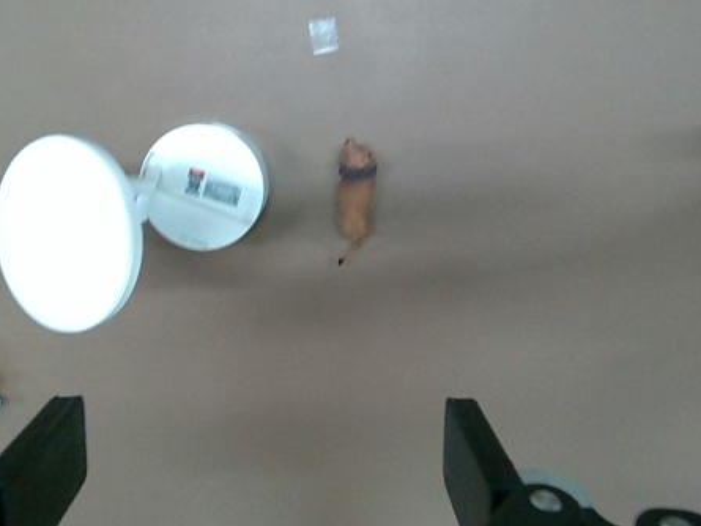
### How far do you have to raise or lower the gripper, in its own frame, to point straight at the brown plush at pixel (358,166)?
up 1.7in

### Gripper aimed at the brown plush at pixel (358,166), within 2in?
no

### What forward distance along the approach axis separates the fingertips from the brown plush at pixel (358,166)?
14.0in

